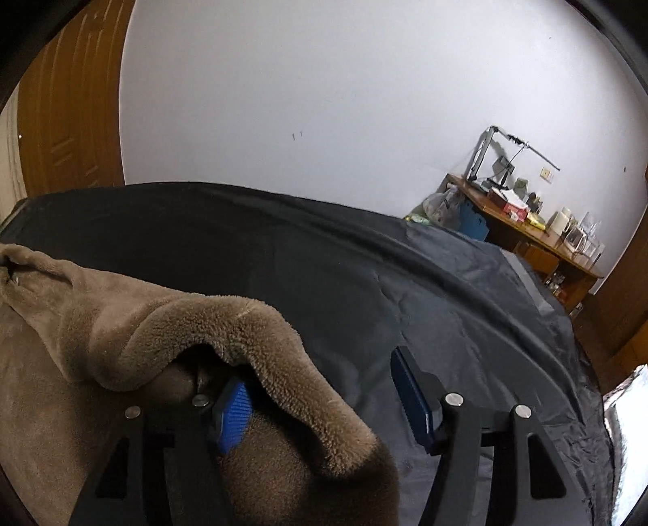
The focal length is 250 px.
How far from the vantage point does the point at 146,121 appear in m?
1.01

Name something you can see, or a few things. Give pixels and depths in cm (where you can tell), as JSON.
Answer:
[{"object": "black cover", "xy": [406, 283]}, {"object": "cluttered wooden desk", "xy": [526, 225], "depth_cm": 112.5}, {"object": "towel", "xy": [121, 323]}]

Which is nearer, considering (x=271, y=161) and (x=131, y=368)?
(x=131, y=368)

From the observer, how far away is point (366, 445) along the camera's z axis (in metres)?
0.07

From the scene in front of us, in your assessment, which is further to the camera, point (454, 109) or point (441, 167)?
point (441, 167)

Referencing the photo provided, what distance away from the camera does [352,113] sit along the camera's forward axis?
116.6 cm

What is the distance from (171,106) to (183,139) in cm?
24.7

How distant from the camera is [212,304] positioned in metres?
0.09

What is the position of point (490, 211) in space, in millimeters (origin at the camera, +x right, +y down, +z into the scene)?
(835, -363, 1059)

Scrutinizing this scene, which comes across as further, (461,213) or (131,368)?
(461,213)

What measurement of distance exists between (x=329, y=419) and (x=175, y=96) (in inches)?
66.41

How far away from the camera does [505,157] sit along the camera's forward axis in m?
1.25

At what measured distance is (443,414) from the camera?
0.226 feet

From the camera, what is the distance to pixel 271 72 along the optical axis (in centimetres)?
96.9

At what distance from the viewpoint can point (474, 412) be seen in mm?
64

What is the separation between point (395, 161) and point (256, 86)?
3.050 ft

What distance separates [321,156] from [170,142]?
0.97 meters

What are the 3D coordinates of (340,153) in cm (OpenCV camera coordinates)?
(7.4, -75.2, 132.9)
